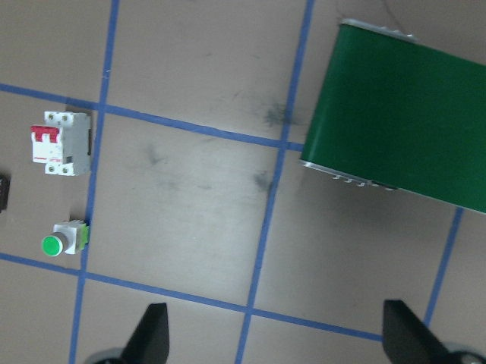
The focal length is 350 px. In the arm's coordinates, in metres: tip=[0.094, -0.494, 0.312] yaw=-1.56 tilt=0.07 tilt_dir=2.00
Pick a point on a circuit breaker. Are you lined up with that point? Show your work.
Circuit breaker: at (61, 142)
Spot straight below the gripper: (269, 194)
Offset right in the picture ≈ -0.243 m
Offset up in the picture ≈ 0.074 m
Picture right, in the arm's axes = (cos(yaw), sin(yaw)) = (cos(-1.56), sin(-1.56)) = (0.011, -1.000)
Picture up, in the arm's axes = (-sin(yaw), cos(yaw)) = (1.000, 0.011)
Move = offset right × picture right + offset up × picture up = -0.243 × (0.011, -1.000) + 0.074 × (1.000, 0.011) = (0.071, 0.244) m
New position = tip + move = (0.094, -0.494) + (0.071, 0.244) = (0.165, -0.250) m
Distance to move = √(0.071² + 0.244²) = 0.254 m
Lined up (within 0.02 m)? 0.254 ≥ 0.02, so no
